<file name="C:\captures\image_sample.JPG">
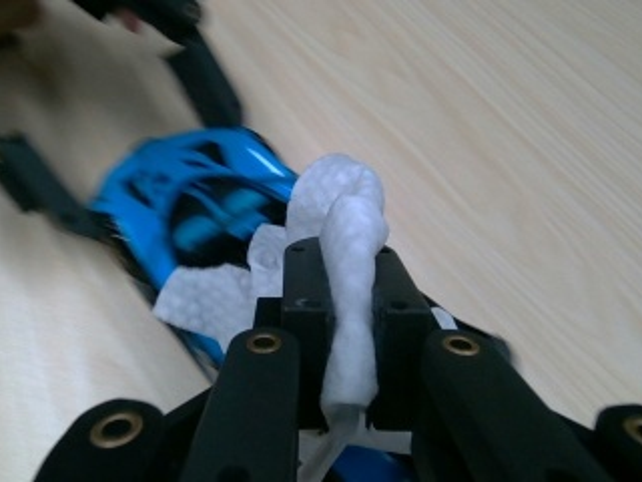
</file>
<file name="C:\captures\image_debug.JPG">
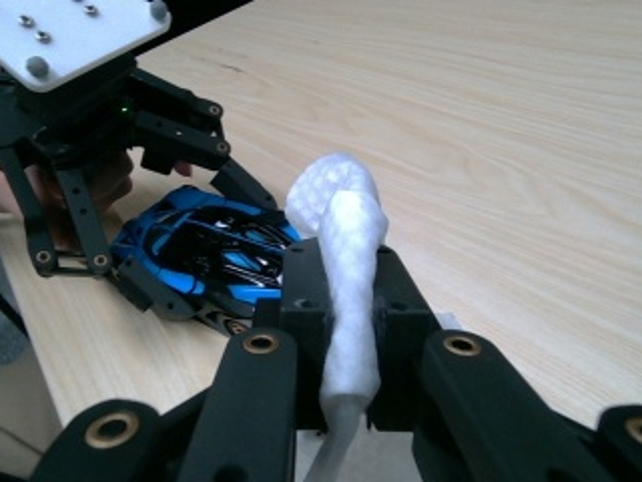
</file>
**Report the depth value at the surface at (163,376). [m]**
around 0.191m

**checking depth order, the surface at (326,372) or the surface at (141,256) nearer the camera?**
the surface at (326,372)

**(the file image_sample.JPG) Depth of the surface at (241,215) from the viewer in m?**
around 0.139m

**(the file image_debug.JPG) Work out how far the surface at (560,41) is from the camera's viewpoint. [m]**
around 0.347m

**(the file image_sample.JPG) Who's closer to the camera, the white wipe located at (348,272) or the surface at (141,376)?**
the white wipe located at (348,272)

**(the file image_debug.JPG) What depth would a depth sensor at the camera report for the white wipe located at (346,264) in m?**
around 0.089m

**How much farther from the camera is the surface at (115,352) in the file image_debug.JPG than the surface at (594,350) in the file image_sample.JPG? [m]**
0.035m

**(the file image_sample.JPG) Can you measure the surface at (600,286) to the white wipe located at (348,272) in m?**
around 0.158m

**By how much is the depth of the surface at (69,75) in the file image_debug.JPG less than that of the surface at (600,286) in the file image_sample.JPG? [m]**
0.037m

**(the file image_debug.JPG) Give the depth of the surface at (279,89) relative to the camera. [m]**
around 0.388m

